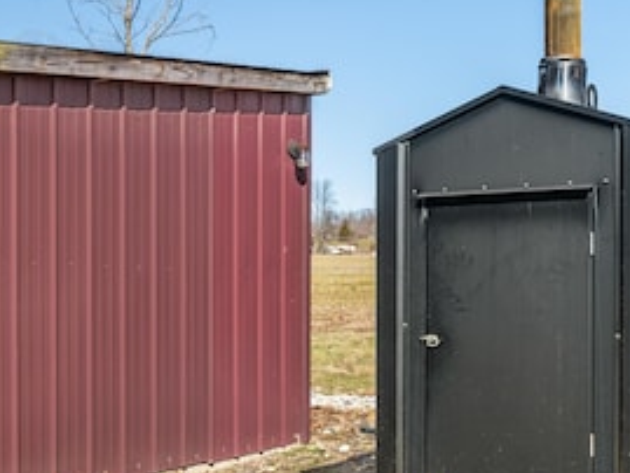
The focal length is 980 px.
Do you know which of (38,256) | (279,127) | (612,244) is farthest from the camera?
(279,127)

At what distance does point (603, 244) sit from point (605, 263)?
7cm

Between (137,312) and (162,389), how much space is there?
0.53m

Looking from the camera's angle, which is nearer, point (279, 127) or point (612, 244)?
point (612, 244)

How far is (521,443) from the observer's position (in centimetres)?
383

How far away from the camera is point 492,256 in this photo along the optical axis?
13.0 feet

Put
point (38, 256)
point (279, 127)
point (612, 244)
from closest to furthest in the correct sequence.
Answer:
point (612, 244), point (38, 256), point (279, 127)

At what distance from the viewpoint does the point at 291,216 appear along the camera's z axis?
735 cm

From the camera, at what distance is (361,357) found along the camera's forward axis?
1370 cm

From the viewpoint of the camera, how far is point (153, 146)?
658 cm

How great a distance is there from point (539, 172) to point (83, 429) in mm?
3540

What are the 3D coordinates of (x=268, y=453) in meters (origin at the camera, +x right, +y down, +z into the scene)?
(-0.33, 1.56, 7.16)

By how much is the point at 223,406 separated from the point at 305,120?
2180 mm

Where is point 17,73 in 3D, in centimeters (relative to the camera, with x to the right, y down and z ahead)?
(-167, -93, 593)

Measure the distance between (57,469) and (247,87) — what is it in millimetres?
2796

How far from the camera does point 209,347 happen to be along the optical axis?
6810mm

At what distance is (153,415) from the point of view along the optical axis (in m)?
6.47

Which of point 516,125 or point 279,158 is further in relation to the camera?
point 279,158

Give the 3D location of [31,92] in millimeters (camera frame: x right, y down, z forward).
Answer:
(-1619, -834, 6019)

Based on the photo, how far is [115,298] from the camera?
20.9ft

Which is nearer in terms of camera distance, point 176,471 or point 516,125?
point 516,125

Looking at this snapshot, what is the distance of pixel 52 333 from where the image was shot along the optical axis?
6.05 m

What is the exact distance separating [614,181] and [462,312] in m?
0.85
